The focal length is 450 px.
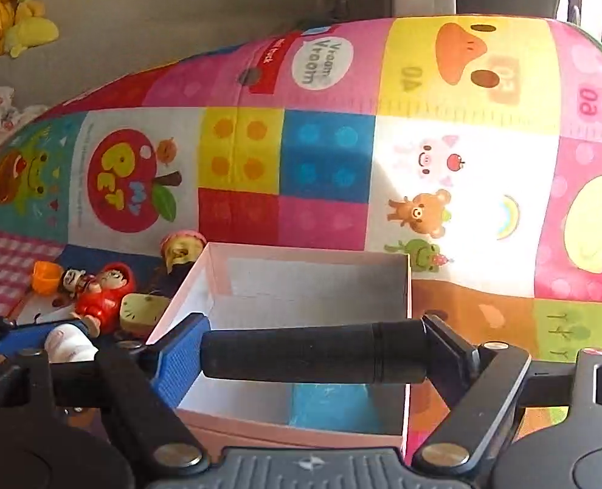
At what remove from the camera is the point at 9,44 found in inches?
44.26

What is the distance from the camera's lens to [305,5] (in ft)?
3.786

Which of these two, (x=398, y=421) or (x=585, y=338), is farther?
(x=585, y=338)

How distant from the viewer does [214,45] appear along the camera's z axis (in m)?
1.086

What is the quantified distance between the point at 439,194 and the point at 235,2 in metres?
1.013

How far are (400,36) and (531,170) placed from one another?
21.5cm

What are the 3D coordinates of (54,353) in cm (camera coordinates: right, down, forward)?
(-13.1, 6.0, 21.1)

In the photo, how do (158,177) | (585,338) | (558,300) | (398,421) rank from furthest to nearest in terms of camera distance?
1. (158,177)
2. (558,300)
3. (585,338)
4. (398,421)

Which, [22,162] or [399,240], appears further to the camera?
[22,162]

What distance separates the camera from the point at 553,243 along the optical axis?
1.511ft

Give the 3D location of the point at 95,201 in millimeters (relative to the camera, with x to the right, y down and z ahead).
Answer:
(-273, -53, 558)

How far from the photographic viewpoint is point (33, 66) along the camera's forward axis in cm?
114.2

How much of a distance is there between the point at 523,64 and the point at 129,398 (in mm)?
494

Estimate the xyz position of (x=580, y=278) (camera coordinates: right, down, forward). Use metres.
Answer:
(0.325, 0.045, 0.456)

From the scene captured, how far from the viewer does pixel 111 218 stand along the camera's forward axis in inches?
21.95

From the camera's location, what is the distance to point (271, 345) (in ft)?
0.430

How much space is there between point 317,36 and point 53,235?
449 millimetres

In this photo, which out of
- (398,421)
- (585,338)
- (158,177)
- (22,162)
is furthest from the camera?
(22,162)

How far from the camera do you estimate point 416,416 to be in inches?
13.13

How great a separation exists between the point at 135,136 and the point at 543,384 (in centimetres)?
54.4

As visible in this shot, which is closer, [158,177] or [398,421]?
[398,421]

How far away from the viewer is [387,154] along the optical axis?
0.465 m

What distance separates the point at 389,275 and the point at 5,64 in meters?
1.413
